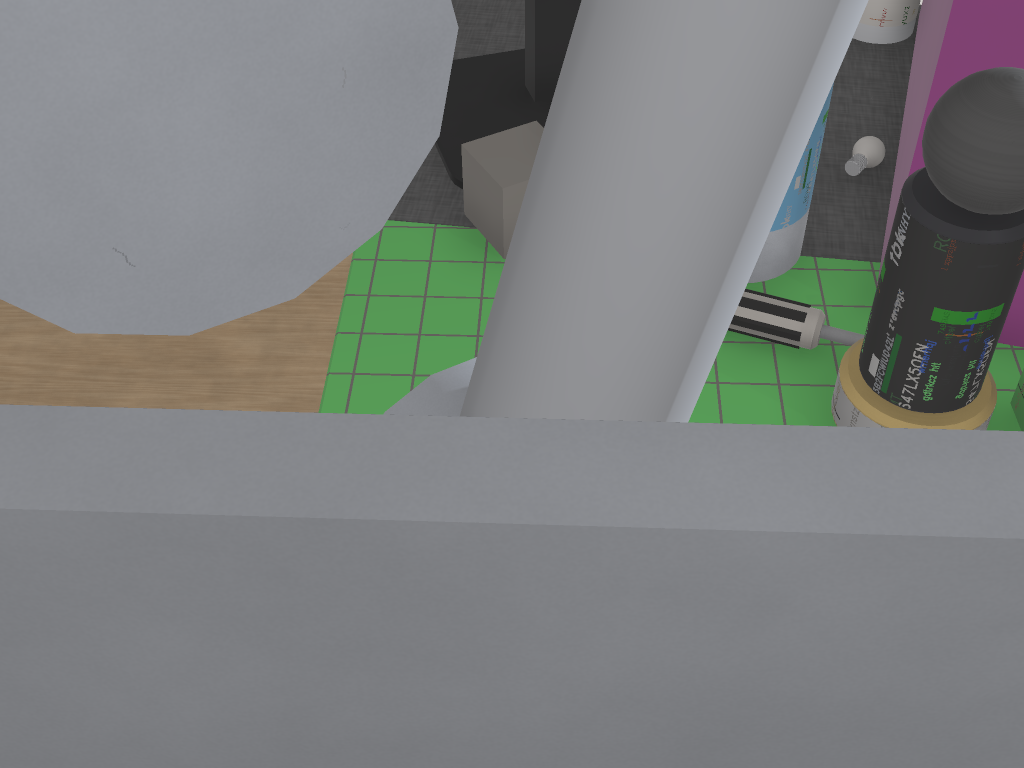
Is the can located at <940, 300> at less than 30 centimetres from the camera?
No.
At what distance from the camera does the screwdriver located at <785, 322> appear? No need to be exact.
Depth: 74 centimetres.
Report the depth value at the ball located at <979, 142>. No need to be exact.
Depth: 55 centimetres.
